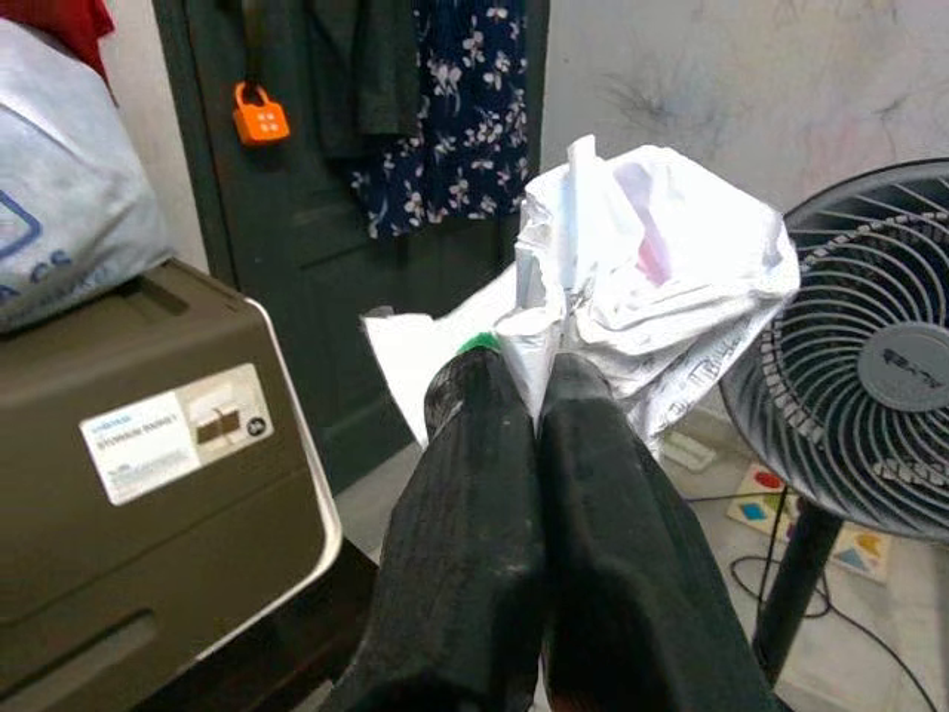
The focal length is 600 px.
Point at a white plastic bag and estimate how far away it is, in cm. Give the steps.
Position in the image: (654, 267)
Edge pixels: (520, 233), (675, 418)
Span in pixels = sqrt((675 - 520)**2 + (418 - 233)**2) = 241 px
Actual span ~ 4.6 cm
Depth = focal length * actual span / span in pixels = 600 * 4.6 / 241 = 11.5 cm
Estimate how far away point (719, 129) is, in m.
1.148
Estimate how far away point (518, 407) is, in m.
0.075
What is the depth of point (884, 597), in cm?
101.0
